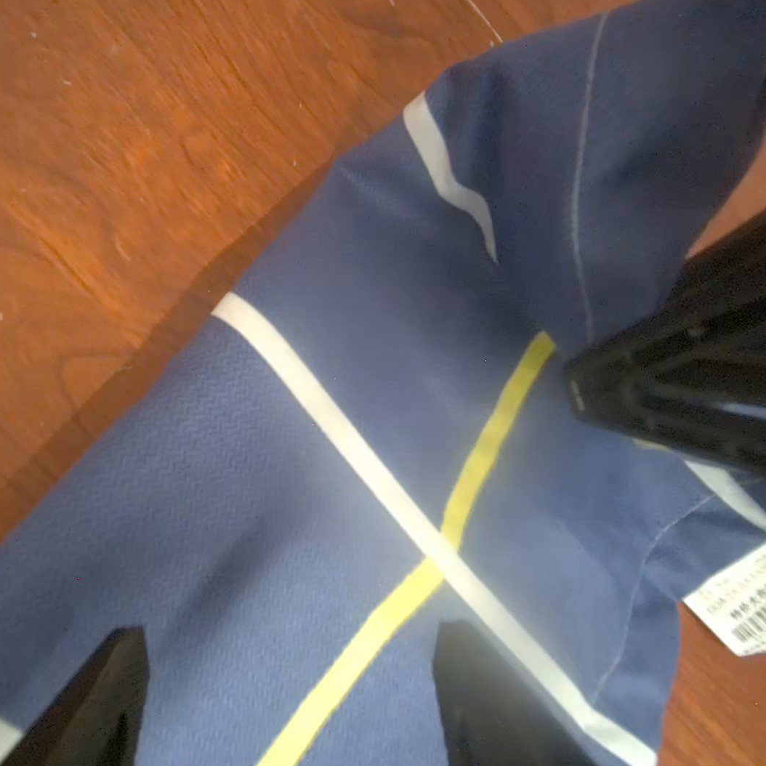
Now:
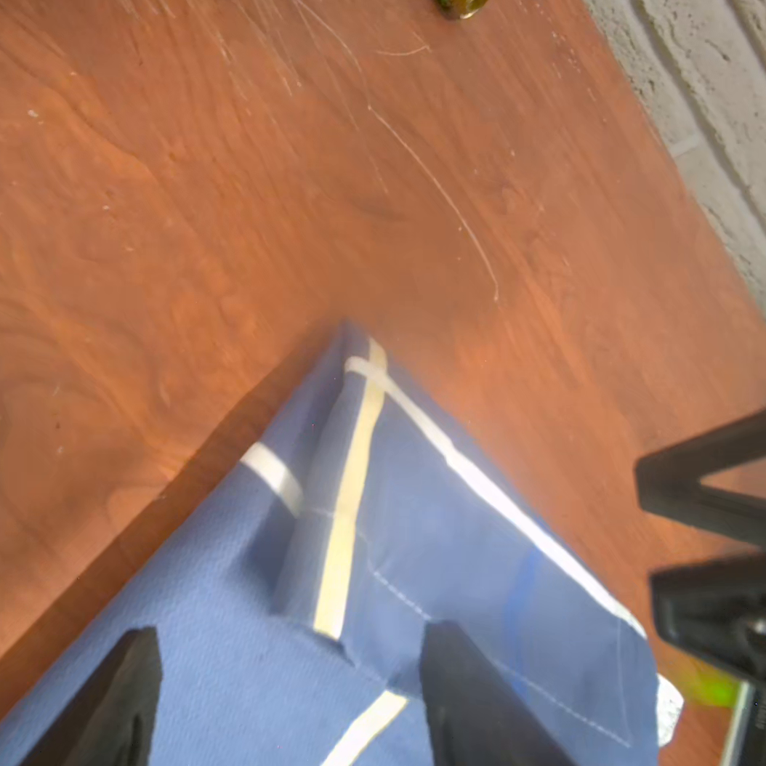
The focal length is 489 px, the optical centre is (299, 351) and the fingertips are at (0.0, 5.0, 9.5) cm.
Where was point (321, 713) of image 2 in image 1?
[332, 602]
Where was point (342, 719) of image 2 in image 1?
[358, 608]
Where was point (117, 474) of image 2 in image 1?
[71, 342]
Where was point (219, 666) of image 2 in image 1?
[199, 547]
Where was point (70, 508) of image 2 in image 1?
[18, 380]
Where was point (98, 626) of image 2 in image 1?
[51, 501]
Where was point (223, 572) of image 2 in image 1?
[190, 434]
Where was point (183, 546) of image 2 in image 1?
[146, 410]
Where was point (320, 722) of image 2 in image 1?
[331, 612]
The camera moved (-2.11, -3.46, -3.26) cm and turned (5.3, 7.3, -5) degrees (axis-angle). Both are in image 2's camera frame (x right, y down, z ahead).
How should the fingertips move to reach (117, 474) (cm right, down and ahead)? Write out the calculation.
Match in image 1: (71, 342)
Lens distortion: small
Without the rotation = (71, 342) rotated by (-5.3, -7.3, 5) degrees = (-10, 364)
Shift in x = -10 − 117 = -127 px
Pixels from centre = -10 − 299 = -309 px
Depth = (focal length × move right − pixels from centre × move ahead) / shift = (489 × (-2.11) − (-309) × (-3.26)) / (-127) = (-1031.79 − 1007.34) / (-127) = -2039.13 / (-127) = 16.1 cm
Right of the camera ≈ -6.0 cm
Down from the camera ≈ 3.8 cm
Offset = (right, down, depth) − fingertips = (-6.0, 3.8, 16.1) − (0.0, 5.0, 9.5) = (-6.0, -1.2, 6.6) cm
If I closed now, would that point be between the fingertips? no
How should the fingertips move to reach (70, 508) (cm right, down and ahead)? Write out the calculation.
Match in image 1: (18, 380)
Lens distortion: small
Without the rotation = (18, 380) rotated by (-5.3, -7.3, 5) degrees = (-78, 400)
Shift in x = -78 − 70 = -148 px
Pixels from centre = -78 − 299 = -377 px
Depth = (focal length × move right − pixels from centre × move ahead) / shift = (489 × (-2.11) − (-377) × (-3.26)) / (-148) = (-1031.79 − 1229.02) / (-148) = -2260.81 / (-148) = 15.3 cm
Right of the camera ≈ -7.2 cm
Down from the camera ≈ 4.6 cm
Offset = (right, down, depth) − fingertips = (-7.2, 4.6, 15.3) − (0.0, 5.0, 9.5) = (-7.2, -0.4, 5.8) cm
If I closed now, would that point be between the fingertips? no
